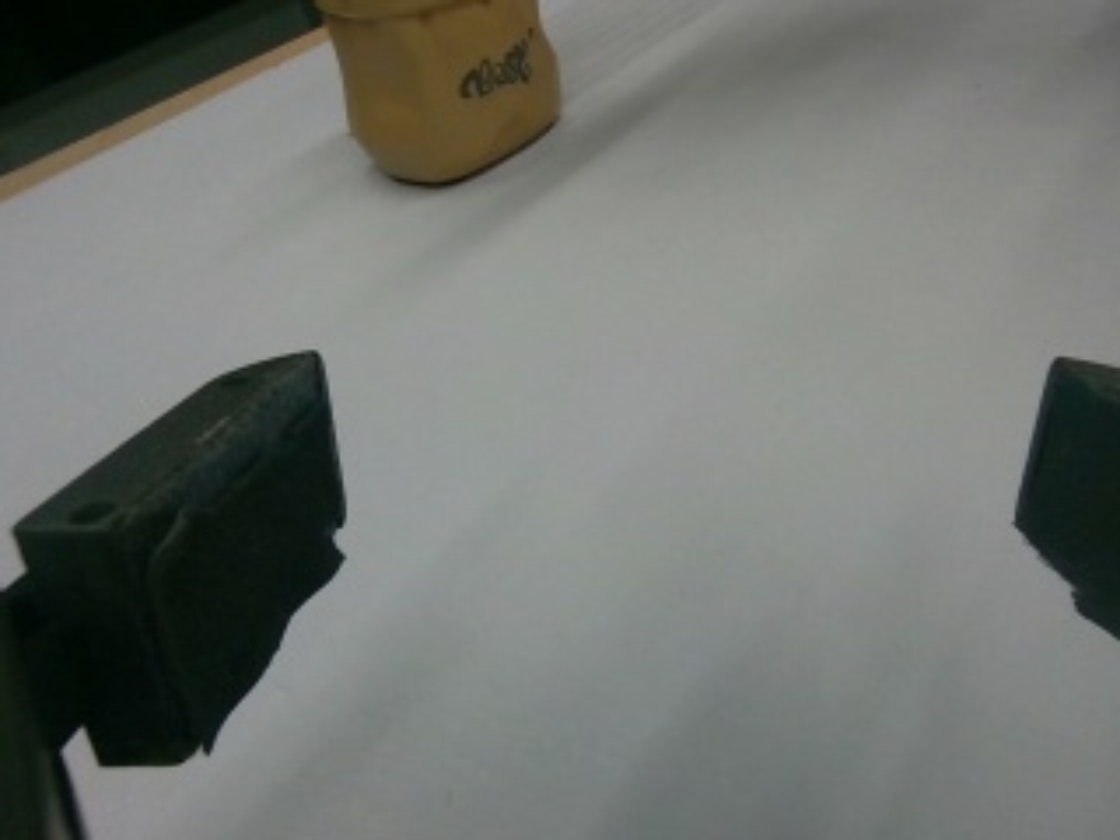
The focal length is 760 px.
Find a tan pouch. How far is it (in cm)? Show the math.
Location: (449, 64)
Endpoints: (348, 91), (558, 91)
Size in the image = 558 - 348 = 210 px
Actual size ≈ 7.8 cm
Distance = focal length * actual size / size in the image = 760 * 7.8 / 210 = 28.2 cm
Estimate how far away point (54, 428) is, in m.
0.220
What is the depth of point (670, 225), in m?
0.249
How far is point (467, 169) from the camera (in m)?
0.283
